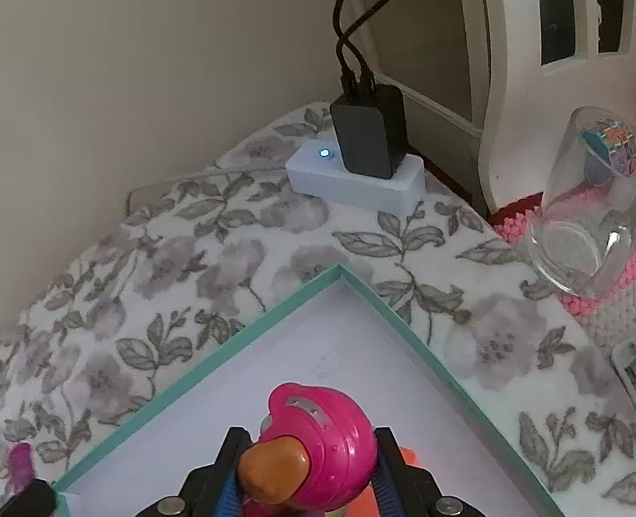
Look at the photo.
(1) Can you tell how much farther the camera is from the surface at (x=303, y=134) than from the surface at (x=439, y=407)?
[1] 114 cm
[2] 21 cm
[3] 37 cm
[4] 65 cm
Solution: 2
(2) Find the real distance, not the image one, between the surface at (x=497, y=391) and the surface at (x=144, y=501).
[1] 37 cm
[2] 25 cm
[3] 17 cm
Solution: 2
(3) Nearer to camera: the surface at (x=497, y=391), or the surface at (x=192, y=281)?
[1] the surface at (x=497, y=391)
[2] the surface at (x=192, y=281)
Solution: 1
